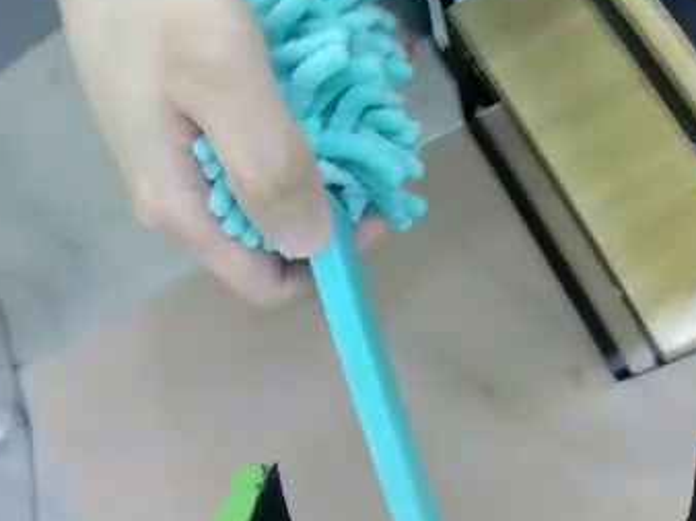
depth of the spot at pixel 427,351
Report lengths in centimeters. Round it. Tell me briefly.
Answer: 48 centimetres from the camera.
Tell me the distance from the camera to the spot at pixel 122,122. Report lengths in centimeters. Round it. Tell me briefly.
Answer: Around 19 centimetres.
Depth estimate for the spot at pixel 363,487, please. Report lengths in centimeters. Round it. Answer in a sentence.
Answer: I'd say 47 centimetres.
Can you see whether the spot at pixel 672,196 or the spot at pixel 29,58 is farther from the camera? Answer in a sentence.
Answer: That would be the spot at pixel 29,58.
